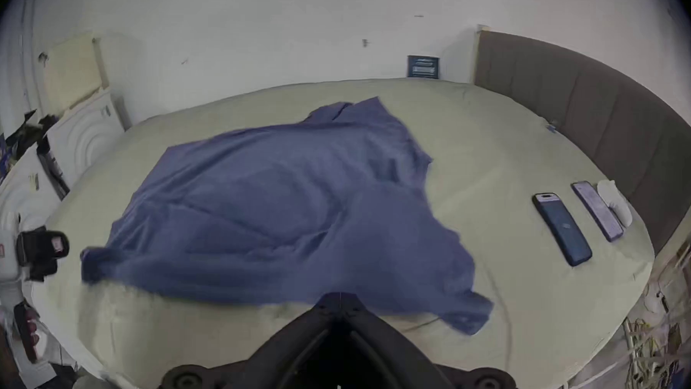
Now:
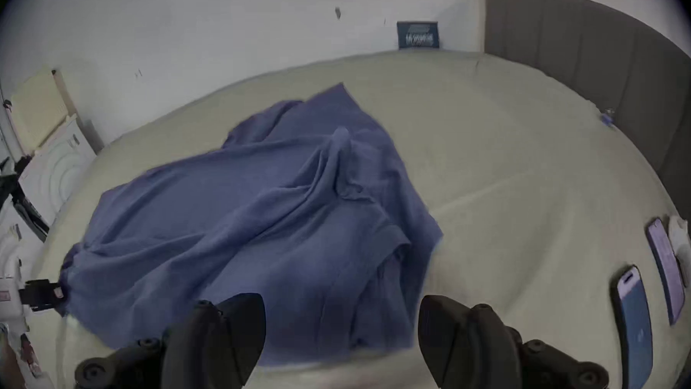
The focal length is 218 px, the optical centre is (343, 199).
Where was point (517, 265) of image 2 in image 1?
[471, 174]
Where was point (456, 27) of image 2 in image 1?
[453, 62]
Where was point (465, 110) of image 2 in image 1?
[449, 118]
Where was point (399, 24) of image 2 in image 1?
[410, 57]
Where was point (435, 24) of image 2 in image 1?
[437, 59]
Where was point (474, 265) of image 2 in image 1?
[450, 171]
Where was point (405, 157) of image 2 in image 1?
[416, 135]
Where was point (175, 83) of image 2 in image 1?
[219, 77]
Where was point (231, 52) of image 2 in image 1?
[276, 60]
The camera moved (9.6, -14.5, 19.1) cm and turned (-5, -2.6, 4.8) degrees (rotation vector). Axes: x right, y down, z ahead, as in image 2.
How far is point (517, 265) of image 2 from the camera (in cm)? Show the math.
Match in image 1: (471, 174)
Lens distortion: too large to triangulate
Estimated depth: about 13.3 cm
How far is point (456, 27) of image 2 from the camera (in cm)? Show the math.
Match in image 1: (453, 62)
Lens distortion: too large to triangulate
Estimated depth: about 64.1 cm
